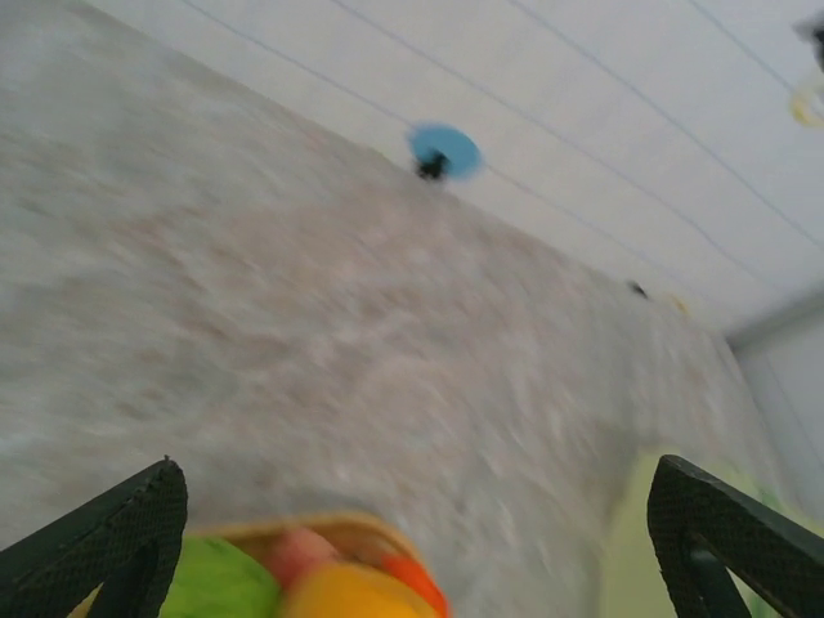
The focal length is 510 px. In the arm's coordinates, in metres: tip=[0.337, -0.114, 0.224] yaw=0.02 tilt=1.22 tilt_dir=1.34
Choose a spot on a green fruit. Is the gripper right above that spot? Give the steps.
Green fruit: at (219, 582)
Going straight down, the gripper lands at: (207, 595)
Offset right in the picture ≈ 0.003 m
Offset up in the picture ≈ 0.005 m
Picture right, in the arm's axes = (cos(yaw), sin(yaw)) = (cos(0.02), sin(0.02)) = (1.000, 0.020)
Picture up, in the arm's axes = (-sin(yaw), cos(yaw)) = (-0.020, 1.000)
Move = offset right · picture right + offset up · picture up = 0.003 · (1.000, 0.020) + 0.005 · (-0.020, 1.000) = (0.003, 0.005) m
Target = tip + move = (0.337, -0.114) + (0.003, 0.005) = (0.340, -0.109) m
Length of the move = √(0.003² + 0.005²) = 0.006 m
Lined up (within 0.02 m)? 0.006 < 0.02, so yes
